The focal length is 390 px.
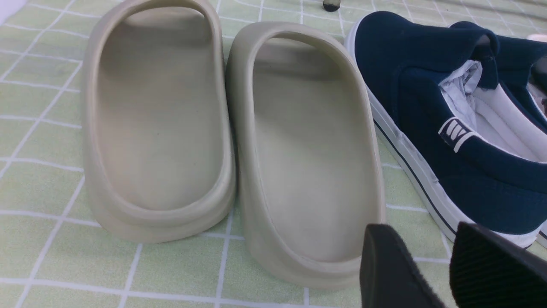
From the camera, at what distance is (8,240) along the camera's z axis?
0.209m

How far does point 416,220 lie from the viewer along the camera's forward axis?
0.268 metres

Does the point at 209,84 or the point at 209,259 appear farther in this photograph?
the point at 209,84

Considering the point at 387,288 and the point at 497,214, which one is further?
the point at 497,214

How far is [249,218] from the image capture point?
224 mm

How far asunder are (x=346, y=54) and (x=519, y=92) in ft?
0.482

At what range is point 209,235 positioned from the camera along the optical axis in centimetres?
23.2

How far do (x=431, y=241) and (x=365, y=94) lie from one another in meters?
0.109

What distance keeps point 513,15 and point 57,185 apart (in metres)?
0.617

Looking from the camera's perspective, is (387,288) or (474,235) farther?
(474,235)

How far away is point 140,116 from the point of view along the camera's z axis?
0.267 meters

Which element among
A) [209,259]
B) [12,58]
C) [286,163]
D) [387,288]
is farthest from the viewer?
[12,58]

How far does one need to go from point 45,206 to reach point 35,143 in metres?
0.056

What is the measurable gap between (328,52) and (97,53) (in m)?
0.154

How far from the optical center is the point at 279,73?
33.1 cm

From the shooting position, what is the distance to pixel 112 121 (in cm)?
25.5

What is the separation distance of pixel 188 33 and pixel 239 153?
4.96 inches

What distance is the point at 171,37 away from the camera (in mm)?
309

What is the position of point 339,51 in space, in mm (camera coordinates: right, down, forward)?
(44, -74, 267)

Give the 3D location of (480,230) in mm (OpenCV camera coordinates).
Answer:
(58, 20, 110)

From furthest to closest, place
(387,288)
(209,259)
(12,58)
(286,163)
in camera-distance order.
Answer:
(12,58) > (286,163) > (209,259) > (387,288)

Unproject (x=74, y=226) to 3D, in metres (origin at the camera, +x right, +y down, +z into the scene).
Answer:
(-0.115, 0.038, 0.222)

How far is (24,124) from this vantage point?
26.8cm
